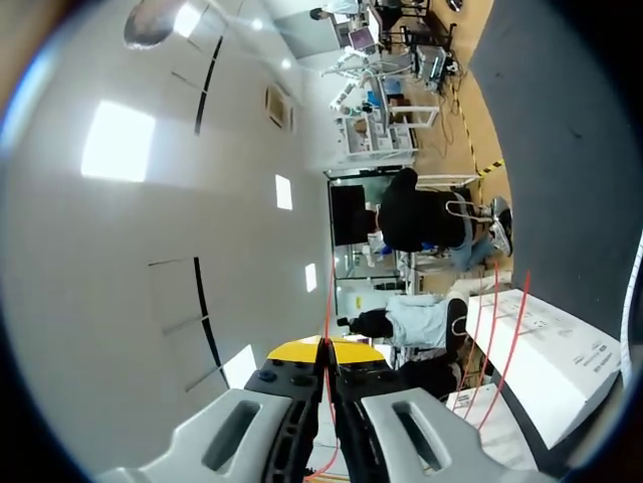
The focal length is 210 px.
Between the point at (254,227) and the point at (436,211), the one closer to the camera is the point at (436,211).
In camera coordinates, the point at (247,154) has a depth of 2.60 m.
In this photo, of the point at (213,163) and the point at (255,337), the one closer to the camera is the point at (213,163).
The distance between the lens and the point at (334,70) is 1.96 m.
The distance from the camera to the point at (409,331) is 1.07 m.
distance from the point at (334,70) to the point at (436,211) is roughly 2.17 m
